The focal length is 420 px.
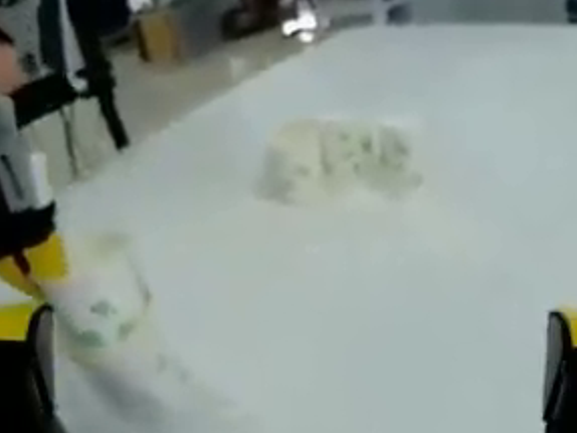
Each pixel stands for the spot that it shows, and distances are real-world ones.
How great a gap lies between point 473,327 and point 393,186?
0.197 metres

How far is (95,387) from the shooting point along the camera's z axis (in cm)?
31.9

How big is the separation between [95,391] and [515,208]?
1.378ft

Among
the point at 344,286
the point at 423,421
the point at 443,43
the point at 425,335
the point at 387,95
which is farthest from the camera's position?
the point at 443,43

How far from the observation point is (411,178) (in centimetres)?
43.2

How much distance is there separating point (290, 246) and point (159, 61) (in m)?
5.506

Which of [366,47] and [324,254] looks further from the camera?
[366,47]

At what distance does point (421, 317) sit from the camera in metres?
0.318

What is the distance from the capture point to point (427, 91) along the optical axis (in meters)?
0.680

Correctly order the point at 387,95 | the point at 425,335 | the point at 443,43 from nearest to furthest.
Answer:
the point at 425,335 → the point at 387,95 → the point at 443,43

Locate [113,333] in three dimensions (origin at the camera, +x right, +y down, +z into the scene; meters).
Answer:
(-0.101, 0.073, 0.232)

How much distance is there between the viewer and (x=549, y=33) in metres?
0.816

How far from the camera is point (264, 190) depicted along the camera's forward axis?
53.5 centimetres

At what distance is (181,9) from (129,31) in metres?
1.123

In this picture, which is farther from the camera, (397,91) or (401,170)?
(397,91)

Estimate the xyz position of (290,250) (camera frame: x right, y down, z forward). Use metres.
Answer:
(0.002, 0.034, 0.425)

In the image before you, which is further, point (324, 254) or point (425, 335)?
point (324, 254)

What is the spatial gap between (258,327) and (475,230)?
216 mm

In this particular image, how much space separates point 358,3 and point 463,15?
112.7 cm

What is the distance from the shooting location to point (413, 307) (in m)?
0.329

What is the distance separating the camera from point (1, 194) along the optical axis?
20.9 cm

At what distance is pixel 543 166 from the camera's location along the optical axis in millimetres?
427

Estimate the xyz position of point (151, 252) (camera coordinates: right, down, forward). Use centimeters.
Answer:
(-15.5, 4.5, 47.2)
